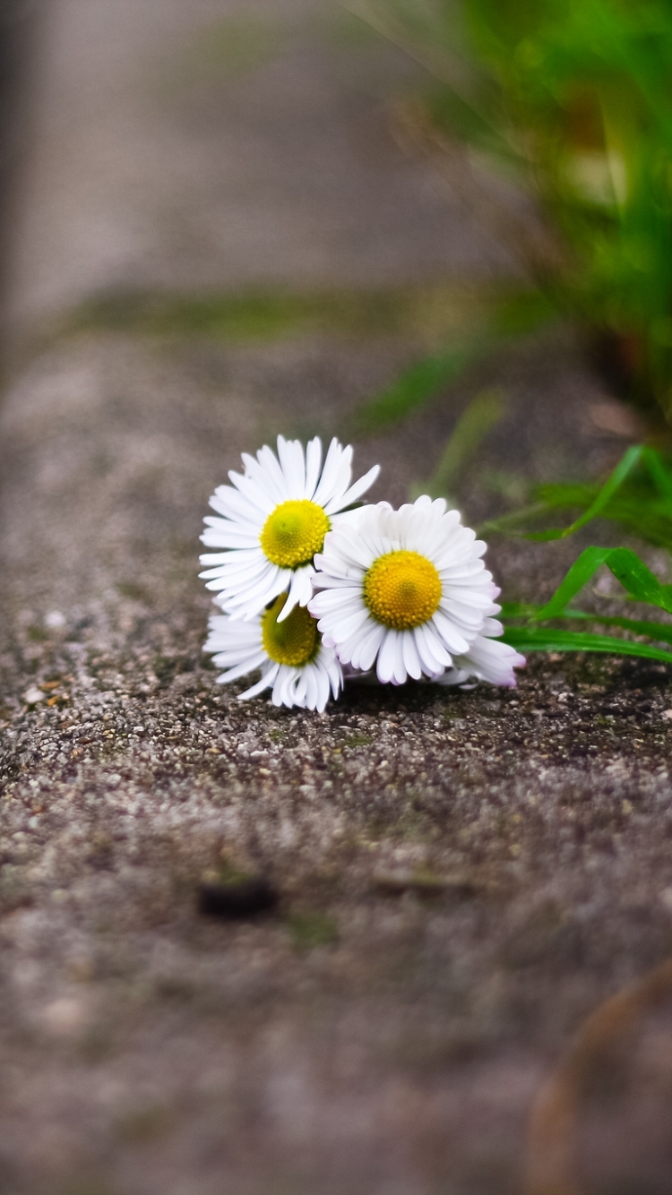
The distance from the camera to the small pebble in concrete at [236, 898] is 14.8 cm.
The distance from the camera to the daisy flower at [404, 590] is 16.6 cm.
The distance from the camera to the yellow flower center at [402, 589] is 16.6 cm.
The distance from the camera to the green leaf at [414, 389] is 25.1 cm.
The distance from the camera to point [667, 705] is 17.4 cm.
